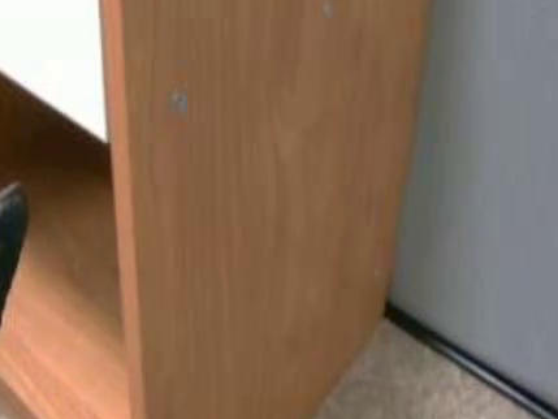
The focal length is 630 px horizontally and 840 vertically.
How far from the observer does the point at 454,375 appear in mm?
579

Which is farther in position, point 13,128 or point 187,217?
point 13,128

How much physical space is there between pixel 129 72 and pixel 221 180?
0.284ft

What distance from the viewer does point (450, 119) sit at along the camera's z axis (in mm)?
513

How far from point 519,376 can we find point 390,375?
110 mm

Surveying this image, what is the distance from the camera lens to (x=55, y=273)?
533 mm

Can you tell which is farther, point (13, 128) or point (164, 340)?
point (13, 128)

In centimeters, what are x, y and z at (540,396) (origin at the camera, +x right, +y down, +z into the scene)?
(22.4, 12.0, 55.3)

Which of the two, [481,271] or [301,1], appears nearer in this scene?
[301,1]

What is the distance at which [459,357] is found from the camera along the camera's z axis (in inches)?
22.93

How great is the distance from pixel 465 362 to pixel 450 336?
0.069 feet

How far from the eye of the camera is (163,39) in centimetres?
26.7

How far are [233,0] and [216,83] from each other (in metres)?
0.031

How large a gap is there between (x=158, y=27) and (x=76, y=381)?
0.269 meters

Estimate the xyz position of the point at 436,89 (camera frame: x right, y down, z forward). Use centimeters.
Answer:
(12.5, -7.2, 51.0)

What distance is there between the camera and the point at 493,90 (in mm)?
485

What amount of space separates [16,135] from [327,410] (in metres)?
0.370

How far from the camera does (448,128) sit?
51.6 cm

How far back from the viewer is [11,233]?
0.354 feet

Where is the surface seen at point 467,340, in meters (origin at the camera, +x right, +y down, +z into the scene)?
(0.168, 0.088, 0.576)

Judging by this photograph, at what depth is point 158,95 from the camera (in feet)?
0.903
